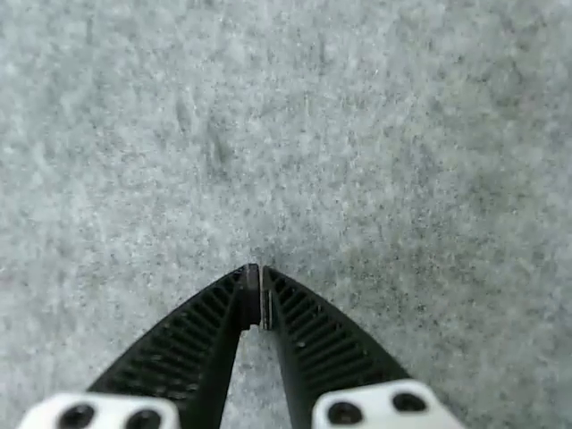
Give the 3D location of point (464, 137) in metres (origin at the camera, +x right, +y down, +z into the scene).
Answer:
(0.064, -0.025, 0.138)

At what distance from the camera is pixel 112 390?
0.081 m

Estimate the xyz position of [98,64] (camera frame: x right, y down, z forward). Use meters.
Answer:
(-0.064, -0.053, 0.147)

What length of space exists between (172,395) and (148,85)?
107mm

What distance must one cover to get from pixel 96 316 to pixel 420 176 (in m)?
0.122

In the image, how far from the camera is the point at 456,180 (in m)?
0.137

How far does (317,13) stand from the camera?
0.143 metres

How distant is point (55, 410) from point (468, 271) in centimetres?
12.2

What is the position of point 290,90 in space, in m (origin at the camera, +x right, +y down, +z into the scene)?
(0.005, -0.042, 0.143)

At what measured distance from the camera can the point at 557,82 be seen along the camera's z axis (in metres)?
0.136

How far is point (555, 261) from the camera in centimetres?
13.3

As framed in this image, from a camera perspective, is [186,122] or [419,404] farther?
[186,122]

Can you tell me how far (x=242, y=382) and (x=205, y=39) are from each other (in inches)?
4.72

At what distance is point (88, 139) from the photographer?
14.6 cm

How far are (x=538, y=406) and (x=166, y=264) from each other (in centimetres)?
13.1

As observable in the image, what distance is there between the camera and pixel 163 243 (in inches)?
5.61

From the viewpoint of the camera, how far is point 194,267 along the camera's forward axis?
14.1cm

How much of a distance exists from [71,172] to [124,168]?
0.020 m

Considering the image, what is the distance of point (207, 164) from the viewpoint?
143mm

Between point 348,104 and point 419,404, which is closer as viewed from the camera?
point 419,404
